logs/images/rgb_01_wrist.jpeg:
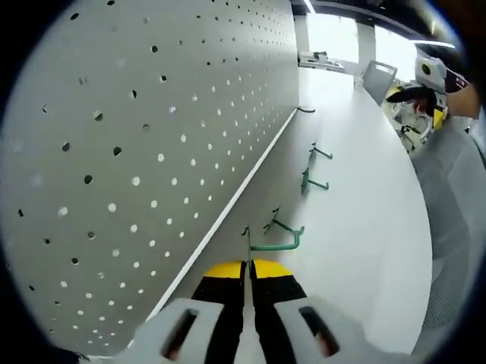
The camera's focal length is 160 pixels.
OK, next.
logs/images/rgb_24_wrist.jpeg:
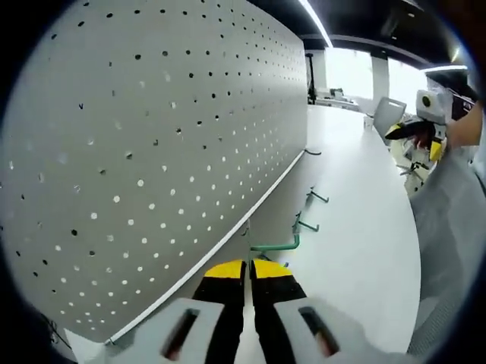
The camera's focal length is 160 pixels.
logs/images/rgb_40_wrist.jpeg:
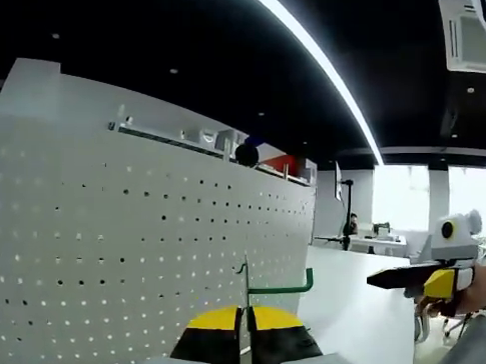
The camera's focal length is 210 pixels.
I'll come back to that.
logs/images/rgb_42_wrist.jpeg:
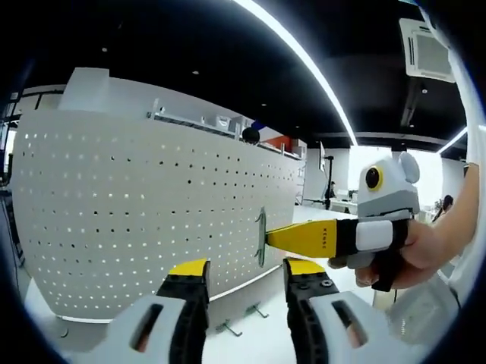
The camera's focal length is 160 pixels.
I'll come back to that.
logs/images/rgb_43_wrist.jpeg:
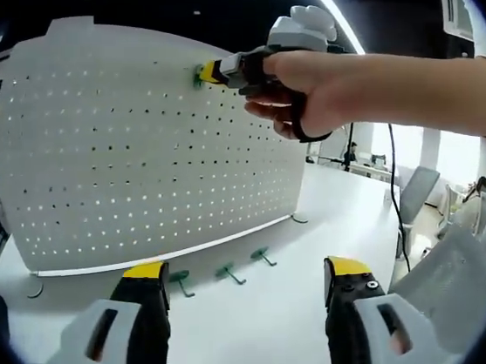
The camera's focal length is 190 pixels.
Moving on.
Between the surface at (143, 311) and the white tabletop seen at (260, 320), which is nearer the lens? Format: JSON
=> {"result": "surface at (143, 311)"}
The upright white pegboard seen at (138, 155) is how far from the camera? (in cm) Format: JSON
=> {"result_cm": 23.3}
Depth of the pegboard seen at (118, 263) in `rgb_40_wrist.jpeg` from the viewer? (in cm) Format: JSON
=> {"result_cm": 19.5}
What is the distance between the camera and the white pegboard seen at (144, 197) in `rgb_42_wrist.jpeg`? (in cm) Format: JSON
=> {"result_cm": 20.4}
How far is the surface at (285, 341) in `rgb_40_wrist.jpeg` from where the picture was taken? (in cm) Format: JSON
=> {"result_cm": 6.0}
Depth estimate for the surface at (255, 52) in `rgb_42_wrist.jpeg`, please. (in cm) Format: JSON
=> {"result_cm": 170.1}
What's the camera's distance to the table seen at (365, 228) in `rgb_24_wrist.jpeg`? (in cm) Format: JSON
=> {"result_cm": 22.3}
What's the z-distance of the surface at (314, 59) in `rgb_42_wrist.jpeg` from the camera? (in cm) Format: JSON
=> {"result_cm": 147.1}
